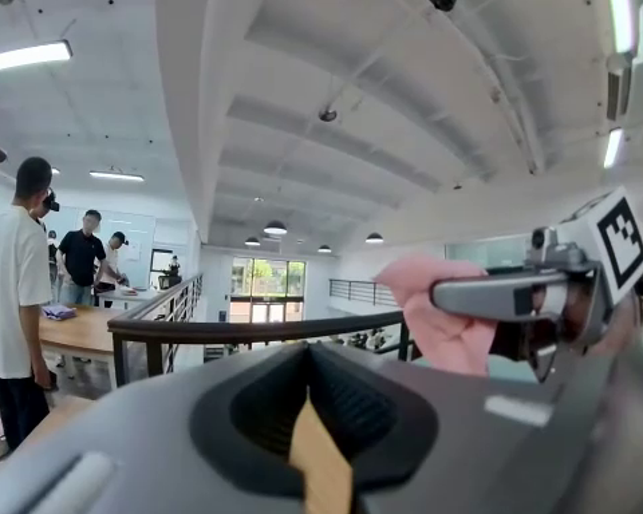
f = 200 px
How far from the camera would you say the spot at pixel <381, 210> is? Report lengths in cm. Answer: 745.4 cm
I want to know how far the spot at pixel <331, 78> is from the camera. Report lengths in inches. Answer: 86.0 in
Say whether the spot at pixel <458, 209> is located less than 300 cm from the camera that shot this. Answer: nope
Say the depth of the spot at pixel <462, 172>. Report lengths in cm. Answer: 459.9 cm
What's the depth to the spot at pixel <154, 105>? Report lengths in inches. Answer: 87.5 in
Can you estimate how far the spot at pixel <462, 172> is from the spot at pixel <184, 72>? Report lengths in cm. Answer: 611.0 cm
